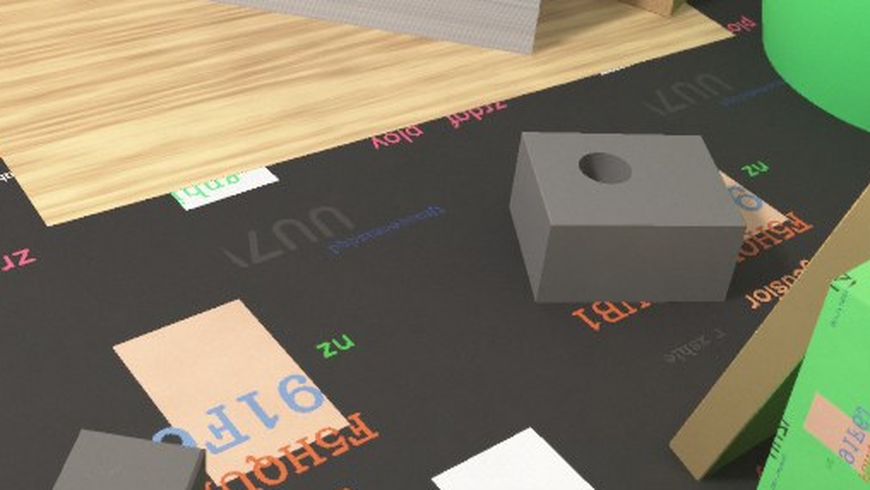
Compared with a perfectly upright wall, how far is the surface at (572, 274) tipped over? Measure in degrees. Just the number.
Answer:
0
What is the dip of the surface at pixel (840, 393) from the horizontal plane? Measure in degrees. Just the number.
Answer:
90
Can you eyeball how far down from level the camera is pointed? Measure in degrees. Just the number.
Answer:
38
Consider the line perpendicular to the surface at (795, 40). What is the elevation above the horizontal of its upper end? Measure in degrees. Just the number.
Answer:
13
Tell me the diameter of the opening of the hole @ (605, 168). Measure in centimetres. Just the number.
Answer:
1.9
